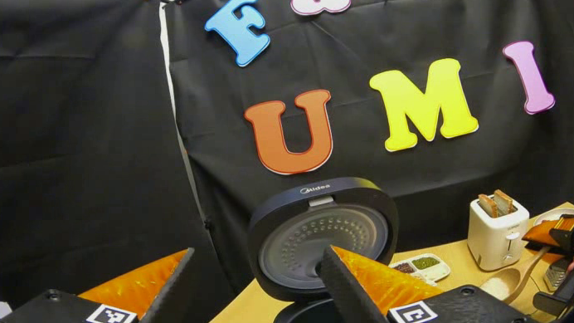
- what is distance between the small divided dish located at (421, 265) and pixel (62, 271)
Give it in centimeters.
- Close to 98.7 cm.
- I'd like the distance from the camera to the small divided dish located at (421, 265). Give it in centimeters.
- About 57.8 cm.
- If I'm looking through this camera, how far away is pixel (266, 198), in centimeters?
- Approximately 95.7 cm.
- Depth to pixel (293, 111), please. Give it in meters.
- The depth is 0.909 m.
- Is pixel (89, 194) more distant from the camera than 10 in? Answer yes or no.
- yes
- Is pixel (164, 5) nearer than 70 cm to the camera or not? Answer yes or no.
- no
